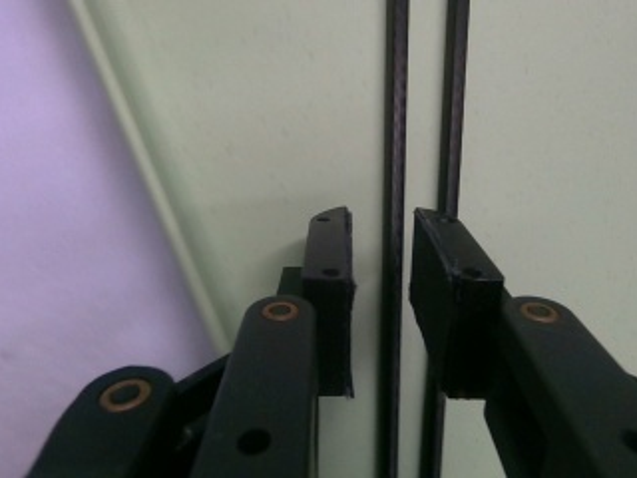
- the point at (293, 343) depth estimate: 63 millimetres
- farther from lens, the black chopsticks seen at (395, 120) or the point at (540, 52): the point at (540, 52)
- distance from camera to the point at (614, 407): 50 millimetres
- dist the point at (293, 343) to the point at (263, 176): 58 millimetres
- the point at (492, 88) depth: 134 millimetres
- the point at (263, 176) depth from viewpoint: 111 millimetres
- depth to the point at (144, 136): 102 millimetres
